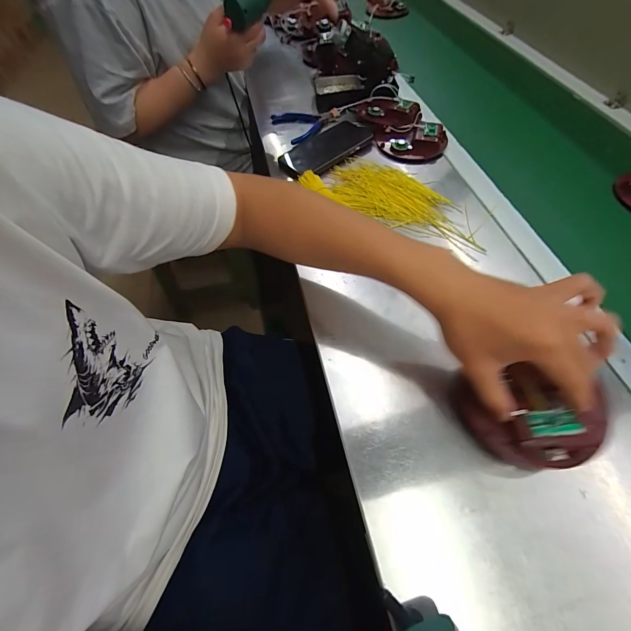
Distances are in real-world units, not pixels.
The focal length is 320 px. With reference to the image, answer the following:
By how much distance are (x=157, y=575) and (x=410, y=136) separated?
72.2 centimetres

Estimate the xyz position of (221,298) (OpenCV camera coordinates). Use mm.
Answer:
(-344, -62, 1167)

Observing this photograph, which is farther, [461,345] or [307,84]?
[307,84]

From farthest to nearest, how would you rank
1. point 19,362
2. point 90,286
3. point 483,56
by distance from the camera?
point 483,56 → point 90,286 → point 19,362

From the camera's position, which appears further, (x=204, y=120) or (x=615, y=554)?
(x=204, y=120)

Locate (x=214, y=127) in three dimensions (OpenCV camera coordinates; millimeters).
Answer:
(-235, -437, 740)

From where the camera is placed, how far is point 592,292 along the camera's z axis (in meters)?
0.266

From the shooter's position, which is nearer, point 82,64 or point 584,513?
point 584,513

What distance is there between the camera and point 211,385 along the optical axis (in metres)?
0.433

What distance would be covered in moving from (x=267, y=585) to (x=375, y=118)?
753 mm

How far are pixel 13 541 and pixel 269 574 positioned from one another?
1.066 ft

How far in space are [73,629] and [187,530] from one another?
13.1cm

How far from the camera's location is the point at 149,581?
0.341 meters

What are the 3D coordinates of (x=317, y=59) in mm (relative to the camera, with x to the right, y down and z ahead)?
(5, -609, 756)

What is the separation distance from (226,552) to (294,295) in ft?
2.561

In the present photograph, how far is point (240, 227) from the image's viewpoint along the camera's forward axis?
35.5 cm

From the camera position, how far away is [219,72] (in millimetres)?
591

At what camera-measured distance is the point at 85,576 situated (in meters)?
0.247

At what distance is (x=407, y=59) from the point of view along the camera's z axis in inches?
42.61

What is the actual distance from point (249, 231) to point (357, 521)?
41.7 centimetres

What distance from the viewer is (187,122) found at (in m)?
0.703

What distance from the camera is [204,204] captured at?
0.910 ft

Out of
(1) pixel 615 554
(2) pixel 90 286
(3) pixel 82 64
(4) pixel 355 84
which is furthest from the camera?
(4) pixel 355 84
